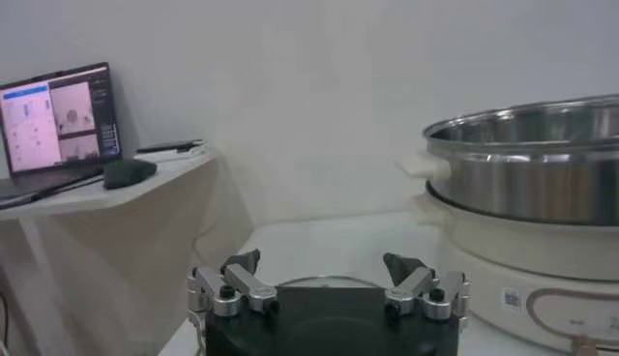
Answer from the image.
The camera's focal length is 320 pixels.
I need to know which of pixel (x=265, y=133) and pixel (x=515, y=123) is farther from the camera. pixel (x=265, y=133)
How far would I have to move to get from pixel (x=515, y=123) to pixel (x=123, y=221) in a straight line? about 93.1 centimetres
Distance of pixel (x=253, y=196) from the lens? about 79.2 centimetres
Quick one: pixel (x=284, y=79) nearer the lens than pixel (x=442, y=213)? True or false? false
Work out how far pixel (x=16, y=206) is from the camera's viewpoint. about 51.6 centimetres
Looking at this photo, what's the depth of pixel (x=123, y=221)? about 86.2 centimetres
Work out how far pixel (x=265, y=133) is from pixel (x=442, y=213). about 48.2 centimetres
Distance of pixel (x=284, y=79) relative to pixel (x=253, y=196)? about 29.0 centimetres
